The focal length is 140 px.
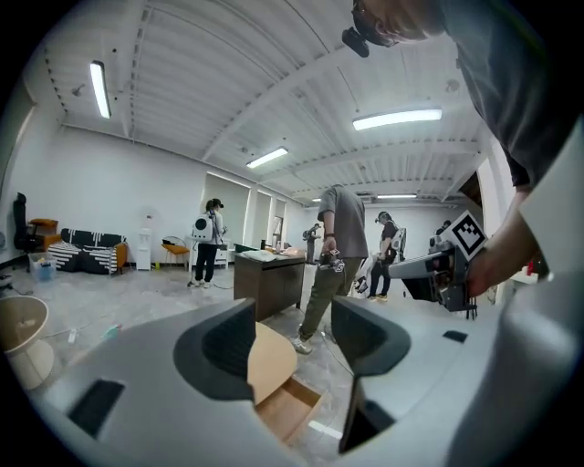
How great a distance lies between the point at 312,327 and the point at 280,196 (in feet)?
16.698

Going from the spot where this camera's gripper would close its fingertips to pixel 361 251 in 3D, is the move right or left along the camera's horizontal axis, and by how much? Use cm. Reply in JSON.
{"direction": "right", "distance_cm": 55.2}

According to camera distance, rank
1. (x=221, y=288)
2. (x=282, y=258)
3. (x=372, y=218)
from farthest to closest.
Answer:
(x=372, y=218) → (x=221, y=288) → (x=282, y=258)

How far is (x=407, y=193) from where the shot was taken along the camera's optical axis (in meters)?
3.331

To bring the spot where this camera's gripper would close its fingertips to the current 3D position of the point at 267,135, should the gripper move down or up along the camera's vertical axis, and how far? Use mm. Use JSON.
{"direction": "up", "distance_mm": 1910}

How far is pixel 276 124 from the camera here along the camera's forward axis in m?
1.995

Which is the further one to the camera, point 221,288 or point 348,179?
point 348,179

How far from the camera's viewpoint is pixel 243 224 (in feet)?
14.095

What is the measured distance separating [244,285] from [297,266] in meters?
0.657

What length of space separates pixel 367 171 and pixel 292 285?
3383 mm

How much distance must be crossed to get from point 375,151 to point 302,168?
1.740 metres

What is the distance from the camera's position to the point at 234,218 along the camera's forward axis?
4.020m

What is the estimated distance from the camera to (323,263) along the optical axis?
3.141 feet

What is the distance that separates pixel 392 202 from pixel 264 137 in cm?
459.7

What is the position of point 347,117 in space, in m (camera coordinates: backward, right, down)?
(-1.658, 0.827, -1.761)

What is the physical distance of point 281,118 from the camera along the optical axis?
183.9 centimetres

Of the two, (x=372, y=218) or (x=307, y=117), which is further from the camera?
(x=372, y=218)

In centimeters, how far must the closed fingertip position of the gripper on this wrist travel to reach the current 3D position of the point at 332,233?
93.7

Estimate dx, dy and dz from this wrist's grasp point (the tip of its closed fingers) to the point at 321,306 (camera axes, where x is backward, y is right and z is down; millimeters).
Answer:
(-919, 225, 550)

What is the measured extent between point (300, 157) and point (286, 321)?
3231 mm

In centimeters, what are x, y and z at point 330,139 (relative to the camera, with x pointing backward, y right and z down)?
(-224.6, 70.8, -174.9)

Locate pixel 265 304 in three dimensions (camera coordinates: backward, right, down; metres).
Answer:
(-1.243, -0.273, 0.707)

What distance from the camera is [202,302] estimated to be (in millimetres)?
1530

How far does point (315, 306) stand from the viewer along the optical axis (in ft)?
3.394

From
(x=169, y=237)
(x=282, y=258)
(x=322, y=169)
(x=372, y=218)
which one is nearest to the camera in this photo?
(x=282, y=258)

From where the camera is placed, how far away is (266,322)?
1374 mm
